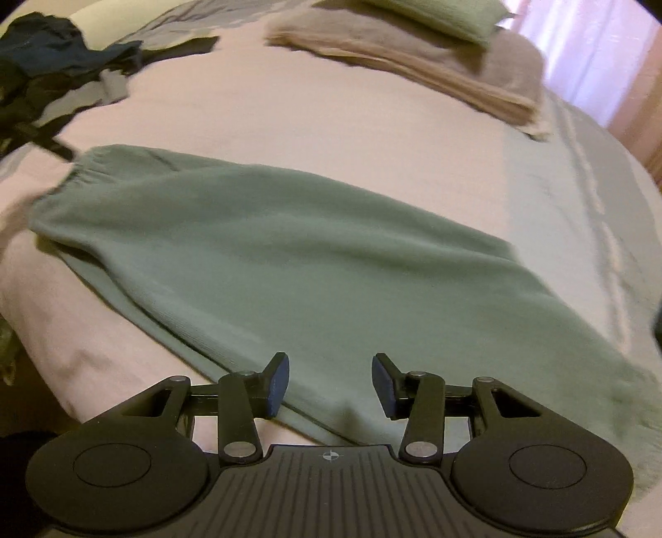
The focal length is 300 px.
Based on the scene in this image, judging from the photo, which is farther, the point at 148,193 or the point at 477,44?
the point at 477,44

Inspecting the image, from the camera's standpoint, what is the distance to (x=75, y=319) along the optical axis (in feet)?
0.792

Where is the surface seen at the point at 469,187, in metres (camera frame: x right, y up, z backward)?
(0.210, 0.142, -0.392)

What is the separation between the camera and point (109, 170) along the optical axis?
0.328 m

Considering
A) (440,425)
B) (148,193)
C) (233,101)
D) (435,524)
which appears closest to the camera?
(435,524)

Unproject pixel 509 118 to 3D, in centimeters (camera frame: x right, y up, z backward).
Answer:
(43.1, 38.9, -54.1)

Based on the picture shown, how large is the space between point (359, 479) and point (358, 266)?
250mm

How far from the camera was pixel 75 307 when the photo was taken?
0.811 feet

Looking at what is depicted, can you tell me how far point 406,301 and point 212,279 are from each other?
18.3cm

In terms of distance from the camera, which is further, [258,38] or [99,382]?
[258,38]

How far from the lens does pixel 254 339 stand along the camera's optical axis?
0.251 meters

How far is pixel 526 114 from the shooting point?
51.6 cm

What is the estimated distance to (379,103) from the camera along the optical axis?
1.594 ft

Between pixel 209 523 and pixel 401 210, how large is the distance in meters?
0.320

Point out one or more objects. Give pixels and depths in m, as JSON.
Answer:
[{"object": "pale pink bedspread", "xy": [310, 123], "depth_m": 0.422}]

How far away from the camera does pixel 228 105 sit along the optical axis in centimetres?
43.6

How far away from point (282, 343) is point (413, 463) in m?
0.205

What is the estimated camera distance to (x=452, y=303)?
11.22 inches
